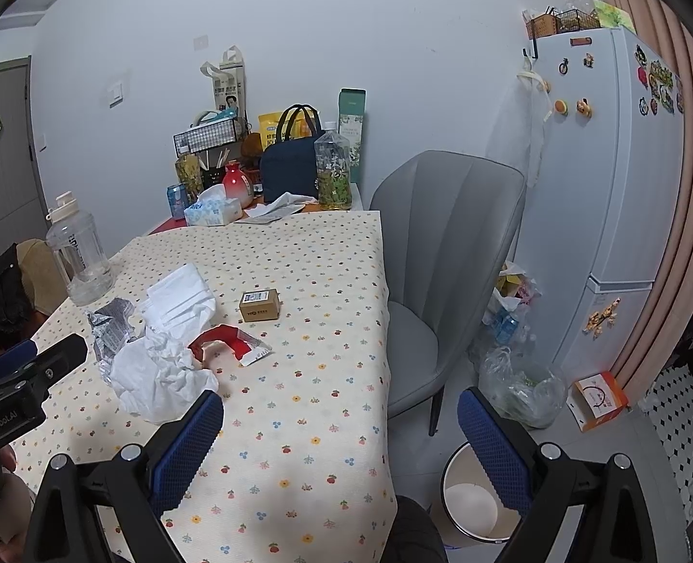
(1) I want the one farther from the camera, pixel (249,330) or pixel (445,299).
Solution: pixel (445,299)
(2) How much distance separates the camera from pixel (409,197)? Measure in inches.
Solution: 32.2in
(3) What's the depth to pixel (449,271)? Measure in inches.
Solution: 28.2in
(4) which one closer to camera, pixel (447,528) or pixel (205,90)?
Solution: pixel (447,528)
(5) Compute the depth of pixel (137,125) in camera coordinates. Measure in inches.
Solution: 37.6in
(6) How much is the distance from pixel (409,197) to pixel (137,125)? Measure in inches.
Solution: 48.1in
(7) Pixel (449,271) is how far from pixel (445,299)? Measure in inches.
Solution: 2.8in
